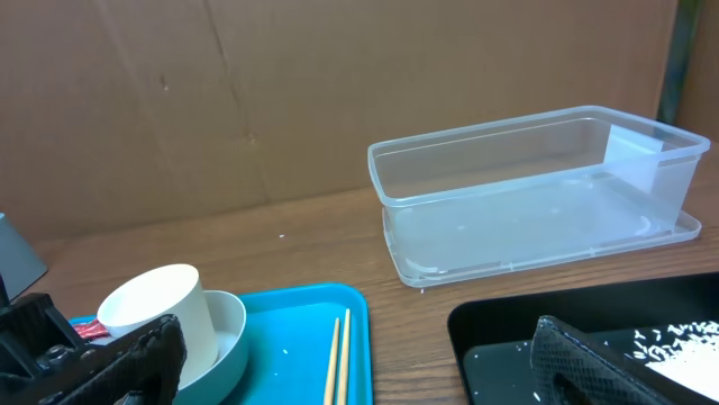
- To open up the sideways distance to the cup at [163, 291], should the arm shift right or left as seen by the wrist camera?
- right
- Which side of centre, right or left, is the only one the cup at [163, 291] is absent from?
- right
